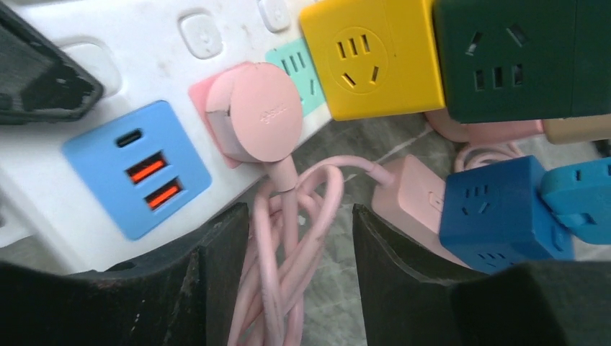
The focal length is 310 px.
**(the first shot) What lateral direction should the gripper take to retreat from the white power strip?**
right

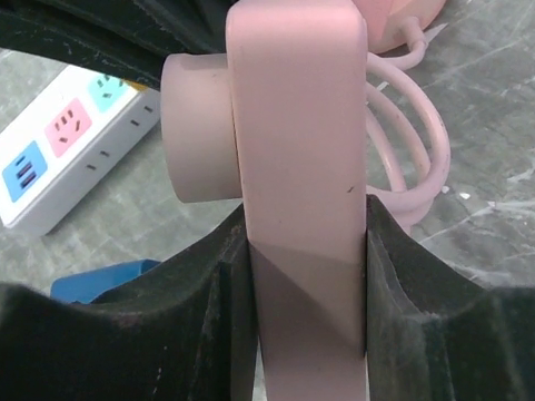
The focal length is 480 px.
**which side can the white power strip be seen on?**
left

